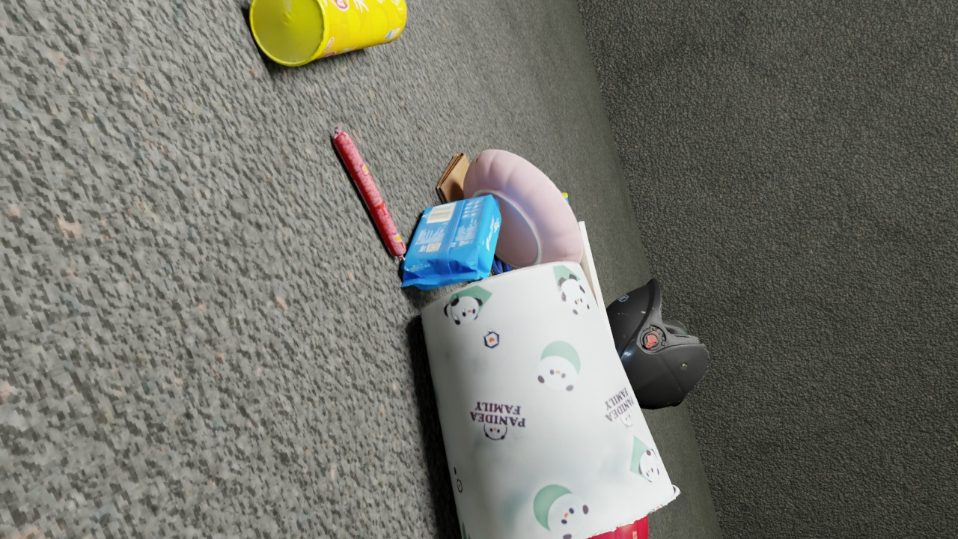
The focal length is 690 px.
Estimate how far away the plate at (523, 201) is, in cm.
86.9
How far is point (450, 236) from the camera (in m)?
0.75
